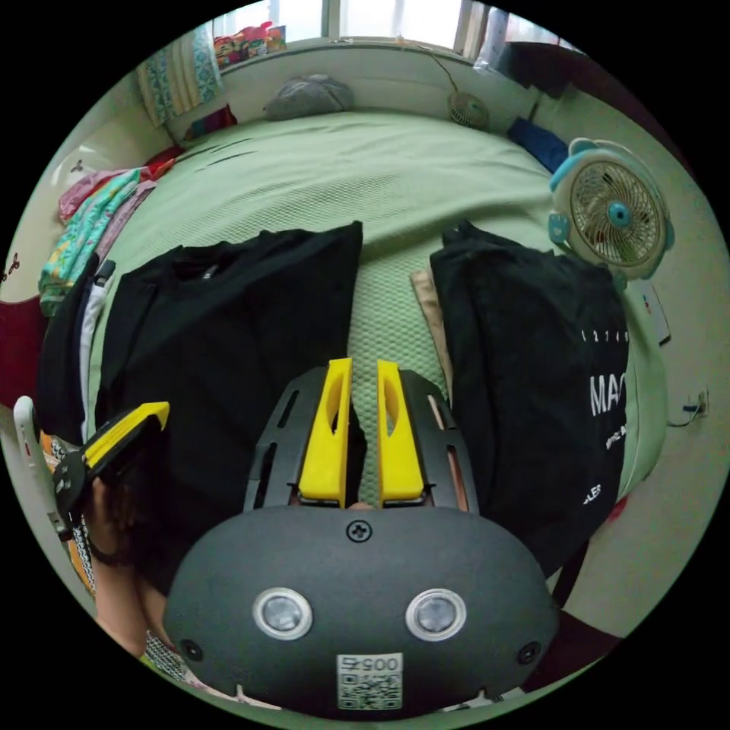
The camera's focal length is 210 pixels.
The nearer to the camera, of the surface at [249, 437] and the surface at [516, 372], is the surface at [516, 372].
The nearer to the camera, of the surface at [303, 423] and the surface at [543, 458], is the surface at [303, 423].
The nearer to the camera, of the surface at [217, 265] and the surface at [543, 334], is the surface at [543, 334].
